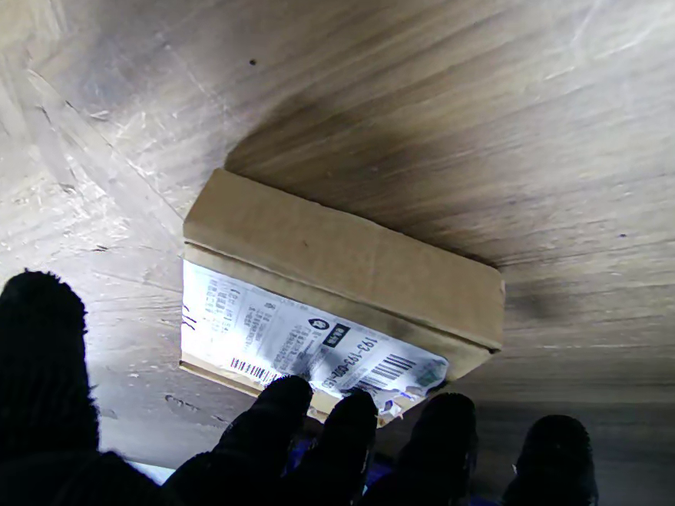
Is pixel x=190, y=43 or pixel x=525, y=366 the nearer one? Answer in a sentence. That's pixel x=190, y=43.
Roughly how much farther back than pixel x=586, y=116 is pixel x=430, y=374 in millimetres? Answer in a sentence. Depth difference is 22 mm.
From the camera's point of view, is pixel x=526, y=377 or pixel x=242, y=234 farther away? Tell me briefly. Pixel x=526, y=377.
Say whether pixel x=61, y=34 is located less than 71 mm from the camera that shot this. No.
